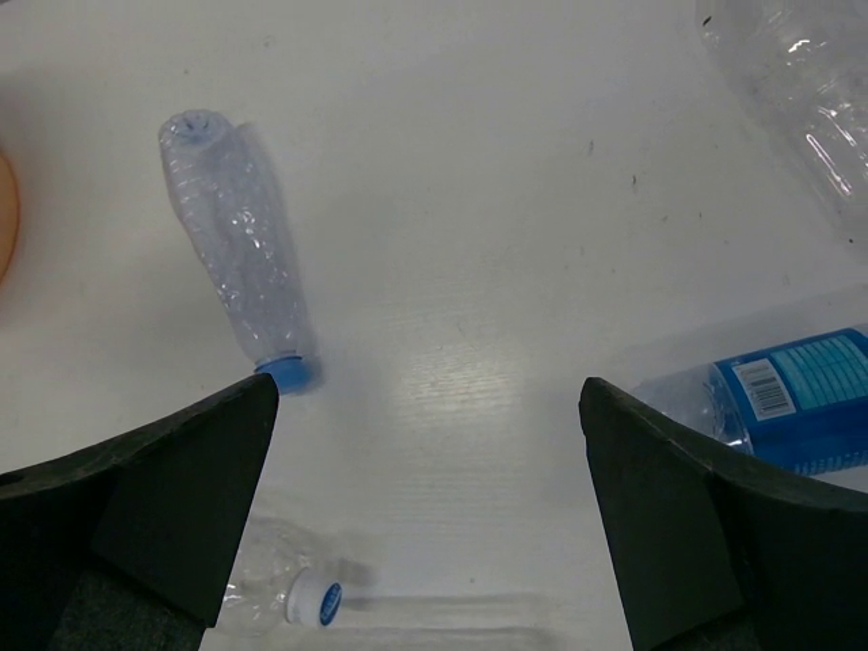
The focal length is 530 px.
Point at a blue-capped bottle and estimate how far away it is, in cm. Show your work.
Location: (238, 246)
Endpoints: (190, 110), (306, 389)
Apparent span = √((306 - 190)² + (389 - 110)²) = 302 px
Physical span ≈ 23.2 cm
Distance = focal length × physical span / apparent span = 530 × 23.2 / 302 = 40.7 cm
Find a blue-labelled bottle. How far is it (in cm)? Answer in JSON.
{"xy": [795, 399], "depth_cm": 23.3}
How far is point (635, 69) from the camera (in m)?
0.329
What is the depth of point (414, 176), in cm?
36.8
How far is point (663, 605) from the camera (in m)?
0.092
